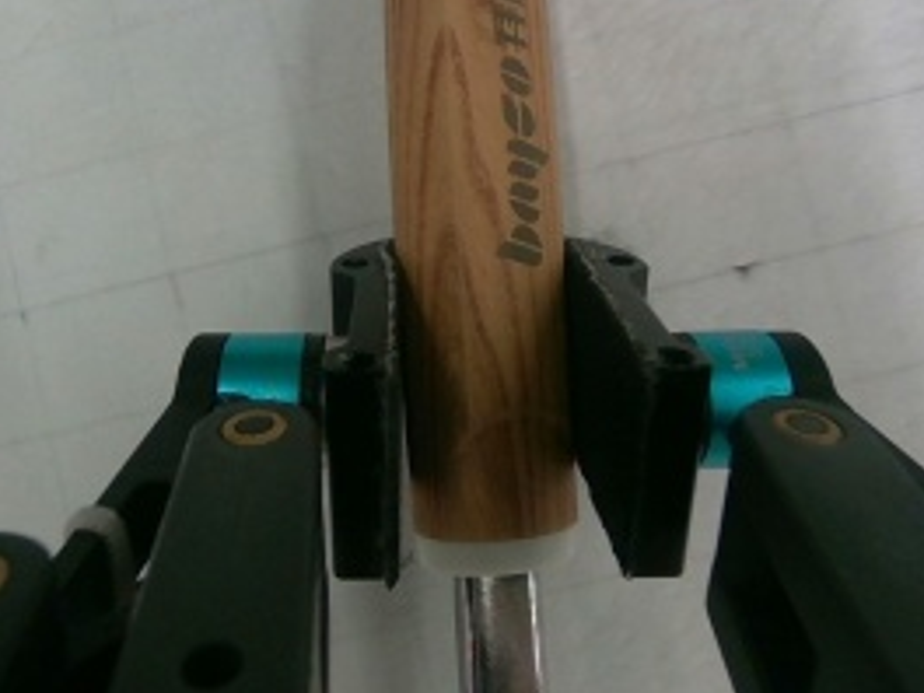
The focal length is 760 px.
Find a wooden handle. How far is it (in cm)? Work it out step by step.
Pixel: (477, 204)
Edges: (393, 203), (557, 192)
Apparent span = √((557 - 393)² + (203 - 192)²) = 164 px
Physical span ≈ 1.9 cm
Depth = focal length · physical span / apparent span = 760 · 1.9 / 164 = 8.8 cm
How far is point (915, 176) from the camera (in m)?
0.11
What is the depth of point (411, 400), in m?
0.09
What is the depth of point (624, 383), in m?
0.07
